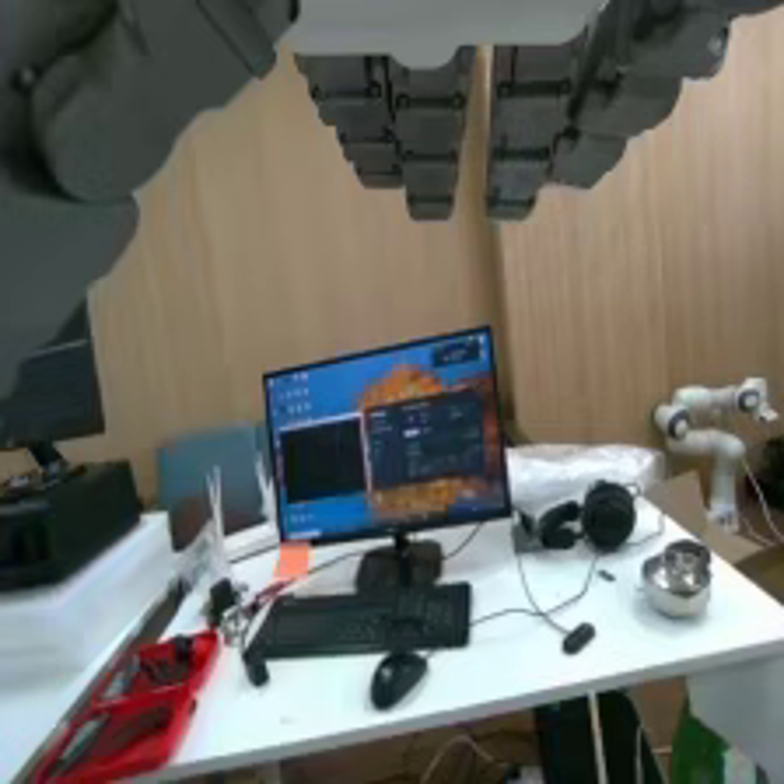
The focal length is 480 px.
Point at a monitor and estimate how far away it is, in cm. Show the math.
Location: (397, 442)
Endpoints: (275, 458), (501, 434)
Apparent size = √((501 − 275)² + (458 − 434)²) = 227 px
Actual size ≈ 53.5 cm
Distance from the camera = focal length × actual size / apparent size = 480 × 53.5 / 227 = 113.1 cm
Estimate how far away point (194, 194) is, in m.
2.722
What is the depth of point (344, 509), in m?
1.130
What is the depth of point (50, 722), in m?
0.898
